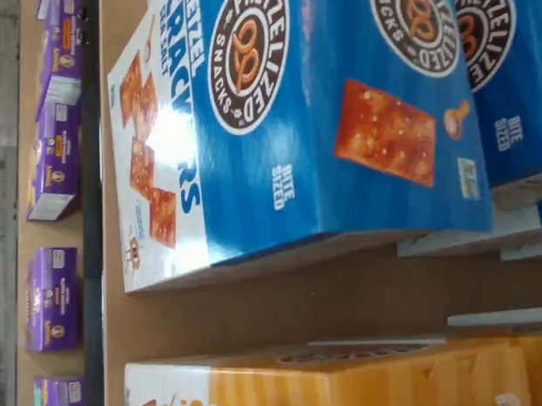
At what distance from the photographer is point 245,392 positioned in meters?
0.172

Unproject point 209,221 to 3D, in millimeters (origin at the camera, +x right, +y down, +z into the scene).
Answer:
(-24, 7, 210)

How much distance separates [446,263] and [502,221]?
0.402 feet

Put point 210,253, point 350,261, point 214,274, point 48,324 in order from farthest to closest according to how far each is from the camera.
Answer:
point 48,324
point 350,261
point 214,274
point 210,253

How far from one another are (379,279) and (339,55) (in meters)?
0.291

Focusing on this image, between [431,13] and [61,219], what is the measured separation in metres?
0.883

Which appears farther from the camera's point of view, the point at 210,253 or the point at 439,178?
the point at 210,253

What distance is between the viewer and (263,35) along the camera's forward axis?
0.588 ft

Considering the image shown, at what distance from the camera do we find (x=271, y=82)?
172 millimetres

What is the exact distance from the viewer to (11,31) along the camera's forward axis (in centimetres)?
105.9

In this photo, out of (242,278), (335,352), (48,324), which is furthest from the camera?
(48,324)

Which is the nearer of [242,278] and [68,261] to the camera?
[242,278]

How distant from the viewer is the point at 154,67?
0.267 meters

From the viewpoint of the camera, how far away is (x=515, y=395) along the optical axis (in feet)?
0.504

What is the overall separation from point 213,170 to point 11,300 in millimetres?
872

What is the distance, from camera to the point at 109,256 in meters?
0.326

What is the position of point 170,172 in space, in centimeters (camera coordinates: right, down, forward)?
(-4.6, -1.4, 24.6)

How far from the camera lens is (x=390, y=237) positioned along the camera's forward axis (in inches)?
7.04

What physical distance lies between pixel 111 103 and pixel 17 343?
712 mm

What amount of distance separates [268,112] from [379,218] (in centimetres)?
5.2

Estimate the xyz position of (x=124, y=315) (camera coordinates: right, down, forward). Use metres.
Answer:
(-0.088, 0.068, 0.320)

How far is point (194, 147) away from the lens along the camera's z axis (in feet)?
0.730
